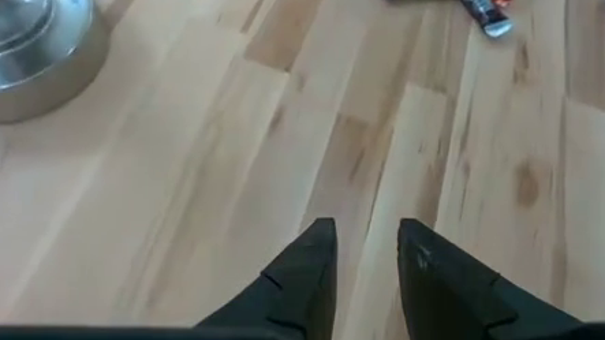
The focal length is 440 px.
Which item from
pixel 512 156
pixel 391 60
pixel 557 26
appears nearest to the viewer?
pixel 512 156

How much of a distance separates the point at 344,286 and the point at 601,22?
0.37 metres

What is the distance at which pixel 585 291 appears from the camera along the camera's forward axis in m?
0.29

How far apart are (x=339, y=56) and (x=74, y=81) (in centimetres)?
19.0

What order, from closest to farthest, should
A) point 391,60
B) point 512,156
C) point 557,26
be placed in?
point 512,156, point 391,60, point 557,26

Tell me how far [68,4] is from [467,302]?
1.051ft

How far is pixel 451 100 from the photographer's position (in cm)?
34.8

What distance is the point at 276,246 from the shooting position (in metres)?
0.28

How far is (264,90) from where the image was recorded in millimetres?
330

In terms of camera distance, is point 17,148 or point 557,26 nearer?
point 17,148

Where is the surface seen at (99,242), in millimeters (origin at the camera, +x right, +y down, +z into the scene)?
(-121, 43, 272)

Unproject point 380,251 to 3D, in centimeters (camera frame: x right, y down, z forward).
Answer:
(5.2, 5.4, 29.0)

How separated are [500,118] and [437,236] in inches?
11.53

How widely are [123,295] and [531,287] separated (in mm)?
261

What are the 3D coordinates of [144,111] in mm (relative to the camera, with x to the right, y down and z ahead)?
(-109, -41, 312)

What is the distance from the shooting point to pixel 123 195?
286 mm

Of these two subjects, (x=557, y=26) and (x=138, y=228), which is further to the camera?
(x=557, y=26)

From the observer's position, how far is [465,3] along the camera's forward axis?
392mm

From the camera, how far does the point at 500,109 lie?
35.0cm

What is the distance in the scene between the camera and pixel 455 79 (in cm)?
35.7

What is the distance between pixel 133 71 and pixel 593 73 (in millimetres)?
389

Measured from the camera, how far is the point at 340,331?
0.873 feet
